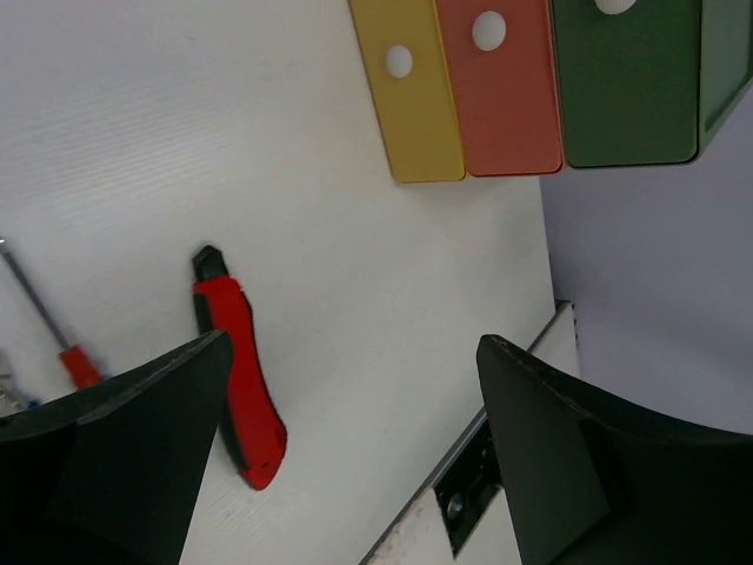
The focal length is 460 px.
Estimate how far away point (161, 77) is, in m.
0.244
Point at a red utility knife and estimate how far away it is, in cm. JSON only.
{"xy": [241, 378], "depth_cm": 28.0}
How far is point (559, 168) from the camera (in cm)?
28.9
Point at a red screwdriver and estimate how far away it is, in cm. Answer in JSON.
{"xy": [64, 349], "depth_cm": 22.3}
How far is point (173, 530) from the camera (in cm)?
10.8
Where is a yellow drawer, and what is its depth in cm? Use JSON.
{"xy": [406, 95], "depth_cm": 33.5}
